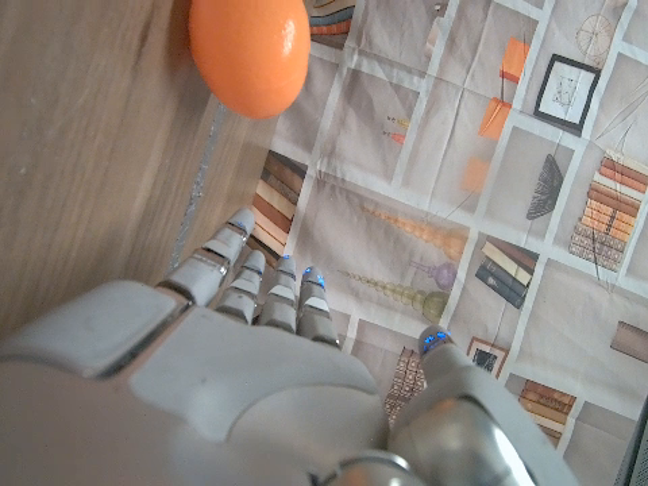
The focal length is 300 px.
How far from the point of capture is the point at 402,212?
0.545 m

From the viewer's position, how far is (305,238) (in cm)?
53.9

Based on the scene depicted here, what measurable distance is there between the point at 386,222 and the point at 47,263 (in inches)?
18.79

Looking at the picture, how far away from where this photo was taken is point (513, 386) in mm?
568

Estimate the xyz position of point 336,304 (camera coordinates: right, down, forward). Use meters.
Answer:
(0.023, 0.103, 0.544)

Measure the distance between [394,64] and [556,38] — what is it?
0.285 m

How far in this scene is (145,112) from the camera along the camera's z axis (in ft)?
0.549

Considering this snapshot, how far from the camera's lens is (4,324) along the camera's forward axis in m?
0.119

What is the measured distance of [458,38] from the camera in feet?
1.755

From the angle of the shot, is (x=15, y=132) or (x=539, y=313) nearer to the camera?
(x=15, y=132)

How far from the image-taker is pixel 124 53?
14.1cm

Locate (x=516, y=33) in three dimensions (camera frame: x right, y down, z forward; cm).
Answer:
(33.1, -33.4, 54.0)

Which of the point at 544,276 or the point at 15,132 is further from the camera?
the point at 544,276

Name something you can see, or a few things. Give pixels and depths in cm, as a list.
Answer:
- orange ball [251, 50]: 16.7 cm

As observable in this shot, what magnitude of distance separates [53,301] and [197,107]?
151mm

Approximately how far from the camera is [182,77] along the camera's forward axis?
7.65 inches

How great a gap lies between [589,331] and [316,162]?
586 mm

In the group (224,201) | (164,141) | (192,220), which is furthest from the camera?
(224,201)
